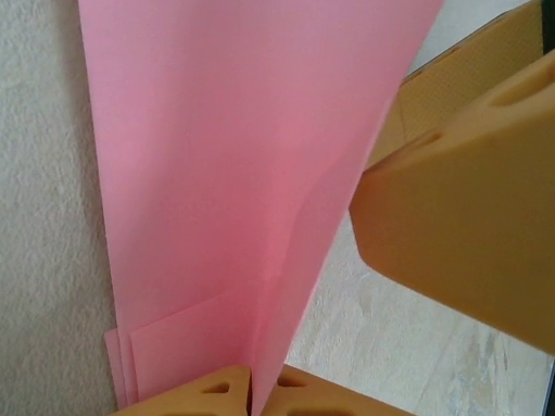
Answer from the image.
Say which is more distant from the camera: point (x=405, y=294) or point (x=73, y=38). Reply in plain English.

That would be point (x=405, y=294).

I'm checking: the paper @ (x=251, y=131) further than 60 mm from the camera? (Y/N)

Y

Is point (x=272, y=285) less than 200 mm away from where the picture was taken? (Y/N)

Y

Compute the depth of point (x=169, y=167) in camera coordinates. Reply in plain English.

That's 84 mm.

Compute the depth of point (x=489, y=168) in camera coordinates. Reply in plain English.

That's 50 mm.

